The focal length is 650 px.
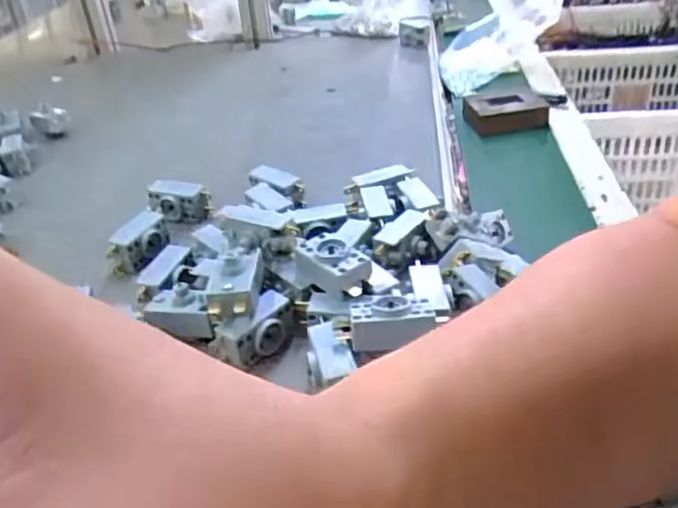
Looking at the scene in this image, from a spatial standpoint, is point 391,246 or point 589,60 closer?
point 391,246

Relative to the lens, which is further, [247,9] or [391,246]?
[247,9]

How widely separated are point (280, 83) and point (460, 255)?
1.474ft

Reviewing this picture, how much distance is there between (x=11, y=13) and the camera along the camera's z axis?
2.408m

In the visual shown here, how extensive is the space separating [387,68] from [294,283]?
1.601 ft

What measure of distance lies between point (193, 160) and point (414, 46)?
1.239 ft

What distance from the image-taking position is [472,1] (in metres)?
1.394

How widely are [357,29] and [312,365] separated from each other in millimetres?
674

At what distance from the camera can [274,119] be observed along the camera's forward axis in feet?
2.236

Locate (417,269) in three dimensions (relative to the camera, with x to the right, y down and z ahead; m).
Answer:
(0.051, 0.010, 0.417)

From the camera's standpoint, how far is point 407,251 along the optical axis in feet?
1.478

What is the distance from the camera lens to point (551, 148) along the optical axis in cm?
73.9

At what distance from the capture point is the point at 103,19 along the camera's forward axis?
956mm

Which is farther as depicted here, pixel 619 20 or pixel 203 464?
pixel 619 20

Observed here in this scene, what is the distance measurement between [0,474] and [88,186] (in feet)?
1.972

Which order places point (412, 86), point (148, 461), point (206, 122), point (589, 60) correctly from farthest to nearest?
point (589, 60) → point (412, 86) → point (206, 122) → point (148, 461)

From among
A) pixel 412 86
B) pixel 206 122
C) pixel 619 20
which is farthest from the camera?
pixel 619 20

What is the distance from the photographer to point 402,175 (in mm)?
521

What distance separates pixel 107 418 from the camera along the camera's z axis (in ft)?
0.251

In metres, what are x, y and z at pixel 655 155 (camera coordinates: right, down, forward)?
(0.511, -0.159, 1.049)

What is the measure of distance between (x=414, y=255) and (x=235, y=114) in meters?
0.329

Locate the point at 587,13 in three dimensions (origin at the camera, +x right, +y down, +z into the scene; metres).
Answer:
(0.603, -0.585, 1.572)

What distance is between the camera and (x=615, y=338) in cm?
18.2
